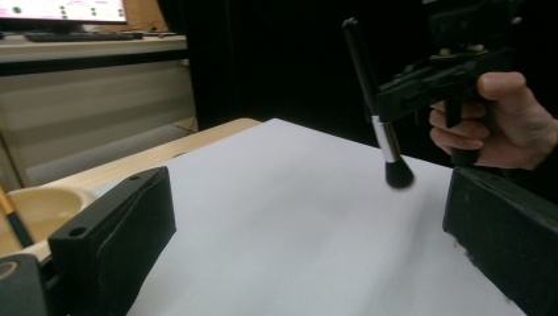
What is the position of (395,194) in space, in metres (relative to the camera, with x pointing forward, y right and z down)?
(0.420, 0.171, 0.053)

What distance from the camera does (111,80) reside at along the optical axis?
142.7 cm

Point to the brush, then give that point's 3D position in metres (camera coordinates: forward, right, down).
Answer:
[386,142], at (0.227, 0.085, -0.012)

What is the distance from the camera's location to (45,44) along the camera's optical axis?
3.894ft

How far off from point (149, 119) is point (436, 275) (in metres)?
1.701

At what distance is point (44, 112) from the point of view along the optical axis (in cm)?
122.4

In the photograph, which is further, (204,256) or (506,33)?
(204,256)

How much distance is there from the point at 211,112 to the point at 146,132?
0.584 m

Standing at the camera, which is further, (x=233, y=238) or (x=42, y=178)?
(x=42, y=178)

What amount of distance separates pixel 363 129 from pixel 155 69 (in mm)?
1218

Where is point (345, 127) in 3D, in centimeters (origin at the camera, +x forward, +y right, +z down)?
(117.8, 27.3, -12.9)

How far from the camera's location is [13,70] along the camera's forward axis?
815 millimetres

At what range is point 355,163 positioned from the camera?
500 mm

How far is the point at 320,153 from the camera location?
0.531 m

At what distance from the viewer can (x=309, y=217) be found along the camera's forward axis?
36.2 centimetres

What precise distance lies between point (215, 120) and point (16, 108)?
32.52 inches

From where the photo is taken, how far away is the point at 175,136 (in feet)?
6.700

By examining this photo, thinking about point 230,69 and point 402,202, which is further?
point 230,69
